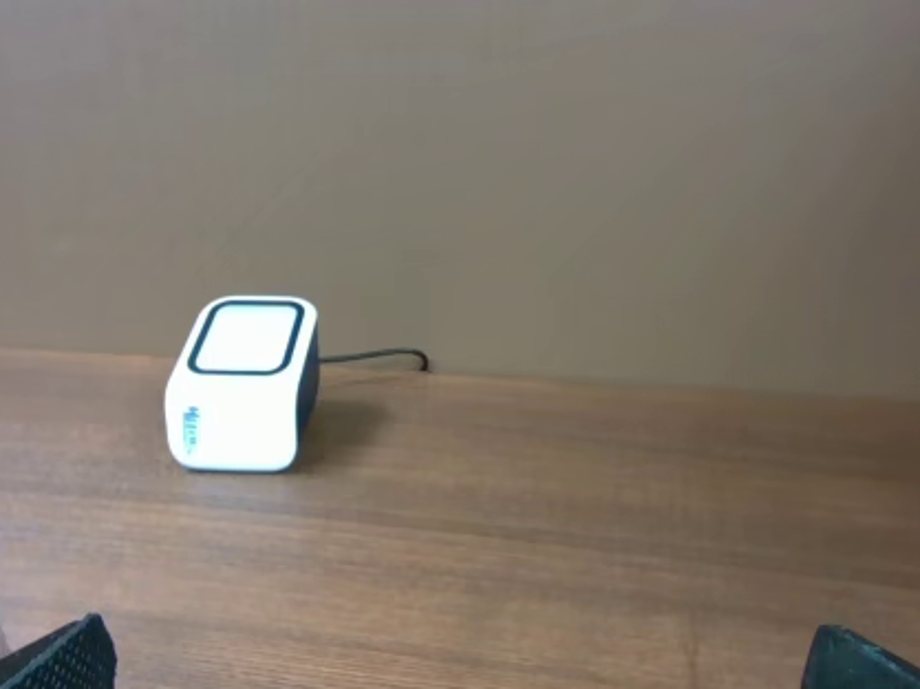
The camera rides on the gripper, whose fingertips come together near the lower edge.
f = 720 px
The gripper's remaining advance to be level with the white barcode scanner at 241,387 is 36 centimeters.
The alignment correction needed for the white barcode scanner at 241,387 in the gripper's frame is 15 centimeters left and 12 centimeters down.
